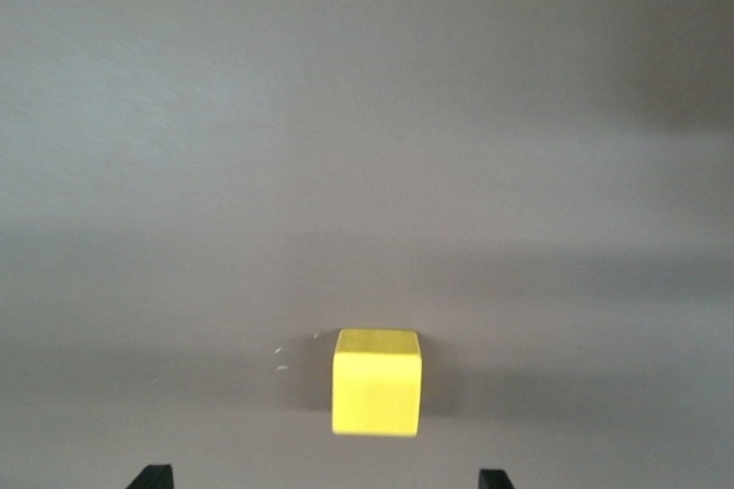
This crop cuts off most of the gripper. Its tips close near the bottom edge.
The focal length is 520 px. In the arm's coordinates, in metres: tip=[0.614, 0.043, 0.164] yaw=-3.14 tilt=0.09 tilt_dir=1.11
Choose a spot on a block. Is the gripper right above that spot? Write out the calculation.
Block: pixel (377, 383)
Going straight down, the gripper lands at: (351, 357)
Offset right in the image ≈ 0.014 m
Offset up in the image ≈ -0.014 m
Image right, in the arm's axes = (cos(yaw), sin(yaw)) = (cos(-3.14), sin(-3.14)) = (-1.000, -0.002)
Image up, in the arm's axes = (-sin(yaw), cos(yaw)) = (0.002, -1.000)
Move = offset right * image right + offset up * image up = 0.014 * (-1.000, -0.002) + (-0.014) * (0.002, -1.000) = (-0.014, 0.014) m
New position = tip + move = (0.614, 0.043) + (-0.014, 0.014) = (0.600, 0.057) m
Length of the move = sqrt((-0.014)^2 + 0.014^2) = 0.01980 m
Lined up (within 0.02 m)? 0.01980 < 0.02, so yes
